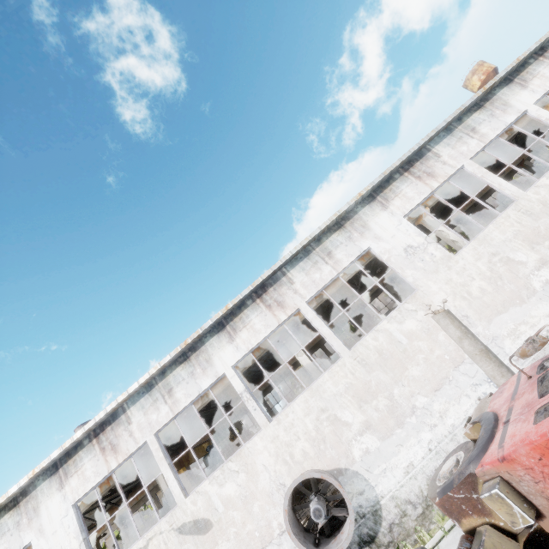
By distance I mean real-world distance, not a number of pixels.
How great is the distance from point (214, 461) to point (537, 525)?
18498 mm

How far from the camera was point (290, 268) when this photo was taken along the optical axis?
12.3 metres

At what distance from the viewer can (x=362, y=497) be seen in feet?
29.8

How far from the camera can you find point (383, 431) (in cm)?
959

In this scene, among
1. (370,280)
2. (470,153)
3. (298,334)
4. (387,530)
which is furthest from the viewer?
(370,280)

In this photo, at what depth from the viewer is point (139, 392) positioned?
467 inches

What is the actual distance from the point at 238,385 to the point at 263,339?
210 centimetres

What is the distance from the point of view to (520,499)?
11.4ft

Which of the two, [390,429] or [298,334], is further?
[298,334]

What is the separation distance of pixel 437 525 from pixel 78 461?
44.2 feet

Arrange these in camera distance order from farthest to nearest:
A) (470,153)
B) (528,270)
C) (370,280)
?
(370,280) > (470,153) > (528,270)

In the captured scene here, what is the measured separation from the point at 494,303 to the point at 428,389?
410 centimetres

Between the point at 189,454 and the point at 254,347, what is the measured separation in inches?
409

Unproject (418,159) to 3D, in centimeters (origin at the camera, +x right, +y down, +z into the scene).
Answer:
(673, -536, 1286)

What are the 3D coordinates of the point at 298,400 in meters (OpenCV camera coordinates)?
(0.93, 4.79, 10.47)

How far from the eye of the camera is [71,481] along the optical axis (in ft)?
36.7

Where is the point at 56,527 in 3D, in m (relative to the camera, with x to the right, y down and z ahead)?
(-8.52, 9.86, 10.72)

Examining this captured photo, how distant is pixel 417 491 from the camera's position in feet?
29.1

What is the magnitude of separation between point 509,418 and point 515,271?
874 centimetres

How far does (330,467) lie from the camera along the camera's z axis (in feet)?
31.3

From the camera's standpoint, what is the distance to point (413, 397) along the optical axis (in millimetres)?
9742

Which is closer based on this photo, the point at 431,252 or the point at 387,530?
the point at 387,530
